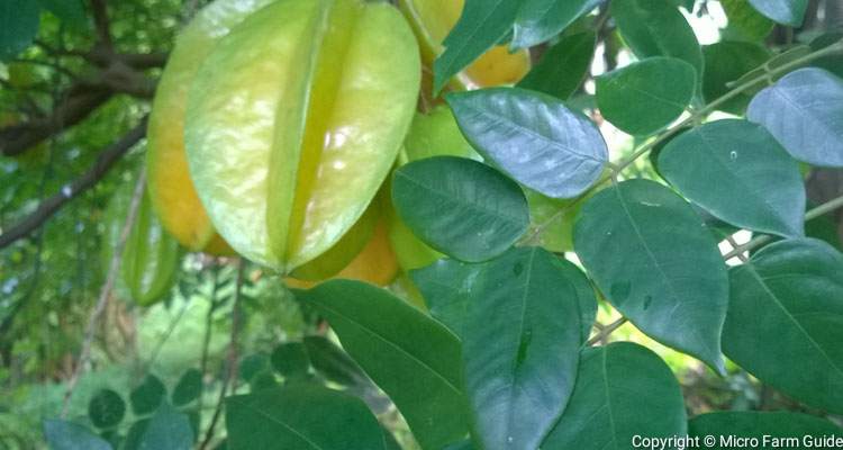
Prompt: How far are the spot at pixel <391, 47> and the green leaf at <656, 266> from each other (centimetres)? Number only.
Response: 18.8

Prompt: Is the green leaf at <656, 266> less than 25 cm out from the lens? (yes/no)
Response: no

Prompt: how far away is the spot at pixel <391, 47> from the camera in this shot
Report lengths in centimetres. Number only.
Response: 59.8

